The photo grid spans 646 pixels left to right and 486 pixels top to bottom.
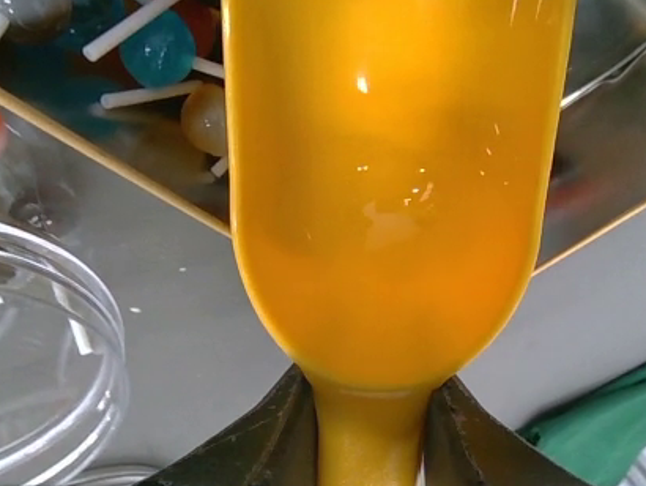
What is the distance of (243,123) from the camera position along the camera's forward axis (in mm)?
117

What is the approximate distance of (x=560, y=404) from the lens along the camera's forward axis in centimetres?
45.0

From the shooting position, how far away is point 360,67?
11.6 cm

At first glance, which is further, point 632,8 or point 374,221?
point 632,8

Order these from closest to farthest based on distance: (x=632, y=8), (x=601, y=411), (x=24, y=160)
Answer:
(x=24, y=160), (x=632, y=8), (x=601, y=411)

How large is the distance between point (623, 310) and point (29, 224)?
0.345 meters

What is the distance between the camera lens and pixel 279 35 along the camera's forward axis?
4.49 inches

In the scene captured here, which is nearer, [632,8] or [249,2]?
[249,2]

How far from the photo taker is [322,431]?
0.121 m

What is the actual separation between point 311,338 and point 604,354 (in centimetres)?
36.7

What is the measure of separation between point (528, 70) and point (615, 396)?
1.383ft

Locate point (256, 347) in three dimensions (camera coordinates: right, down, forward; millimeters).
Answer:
(-26, 41, 245)

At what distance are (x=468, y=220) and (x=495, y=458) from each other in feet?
0.153

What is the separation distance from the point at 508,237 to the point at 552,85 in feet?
0.091

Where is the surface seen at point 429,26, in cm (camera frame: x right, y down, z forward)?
(1.9, -3.9, 11.3)

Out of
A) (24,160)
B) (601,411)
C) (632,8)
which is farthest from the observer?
(601,411)

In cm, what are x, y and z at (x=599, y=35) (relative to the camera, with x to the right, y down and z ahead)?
(8.9, -6.7, 19.5)

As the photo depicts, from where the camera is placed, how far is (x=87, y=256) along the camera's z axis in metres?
0.184

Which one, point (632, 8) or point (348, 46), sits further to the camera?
point (632, 8)

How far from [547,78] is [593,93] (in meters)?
0.113

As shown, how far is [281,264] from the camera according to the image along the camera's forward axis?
4.76 inches

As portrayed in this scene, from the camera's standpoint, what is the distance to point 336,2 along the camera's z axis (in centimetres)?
11.4

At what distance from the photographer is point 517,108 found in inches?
4.32
